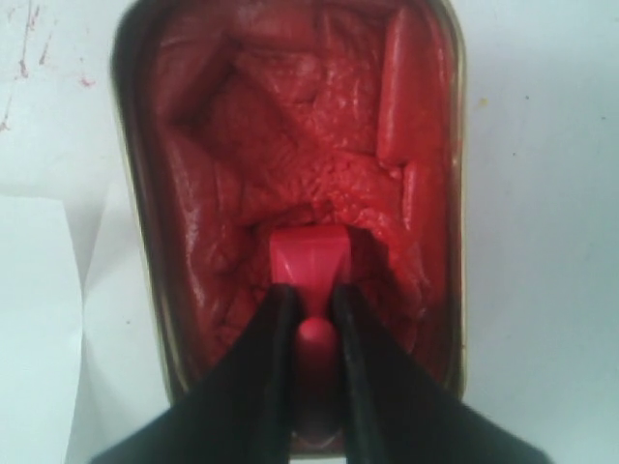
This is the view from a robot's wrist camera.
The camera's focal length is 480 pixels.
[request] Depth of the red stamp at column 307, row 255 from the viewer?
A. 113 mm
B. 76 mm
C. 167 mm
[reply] A. 113 mm
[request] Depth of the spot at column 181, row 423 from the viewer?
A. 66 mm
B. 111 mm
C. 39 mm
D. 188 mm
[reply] A. 66 mm
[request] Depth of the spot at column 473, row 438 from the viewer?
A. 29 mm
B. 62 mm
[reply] B. 62 mm
